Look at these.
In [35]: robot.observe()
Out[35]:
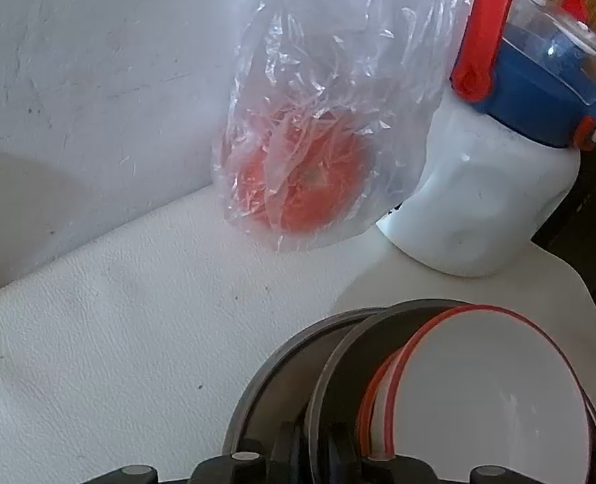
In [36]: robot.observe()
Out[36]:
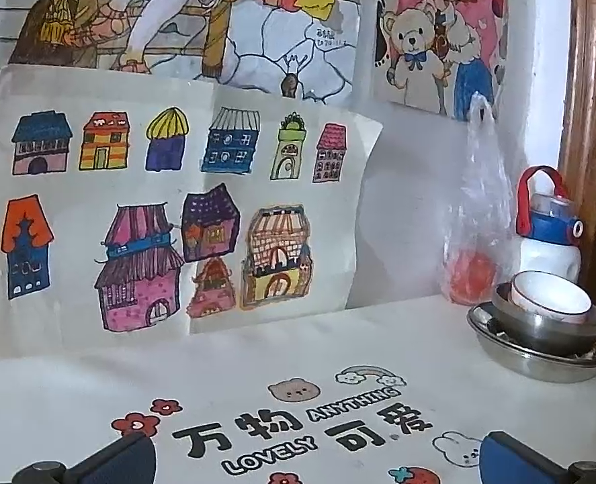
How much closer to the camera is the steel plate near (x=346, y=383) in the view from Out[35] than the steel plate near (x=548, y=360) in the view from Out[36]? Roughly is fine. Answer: 251 mm.
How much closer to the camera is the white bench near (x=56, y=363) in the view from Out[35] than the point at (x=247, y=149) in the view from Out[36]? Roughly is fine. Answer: 274 mm.
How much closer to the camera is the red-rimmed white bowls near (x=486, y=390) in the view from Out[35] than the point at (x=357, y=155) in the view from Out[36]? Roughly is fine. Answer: 376 mm.
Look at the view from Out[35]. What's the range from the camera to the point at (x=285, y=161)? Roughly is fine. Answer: Approx. 219 mm.
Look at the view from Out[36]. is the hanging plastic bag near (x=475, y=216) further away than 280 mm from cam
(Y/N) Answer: Y.
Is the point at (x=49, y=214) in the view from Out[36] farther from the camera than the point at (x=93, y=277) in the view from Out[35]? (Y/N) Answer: Y.
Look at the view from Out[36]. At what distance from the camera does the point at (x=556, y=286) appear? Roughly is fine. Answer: Approx. 481 mm.
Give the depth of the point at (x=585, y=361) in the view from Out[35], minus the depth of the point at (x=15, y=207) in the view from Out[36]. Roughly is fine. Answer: -76 mm.
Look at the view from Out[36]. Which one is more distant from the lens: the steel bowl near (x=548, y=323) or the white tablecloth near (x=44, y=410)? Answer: The steel bowl.
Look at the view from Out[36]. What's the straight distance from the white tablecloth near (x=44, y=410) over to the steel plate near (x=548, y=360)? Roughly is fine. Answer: Approx. 413 mm.
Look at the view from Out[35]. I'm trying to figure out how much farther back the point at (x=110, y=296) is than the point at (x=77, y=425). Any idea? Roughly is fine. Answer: Approx. 44 mm.
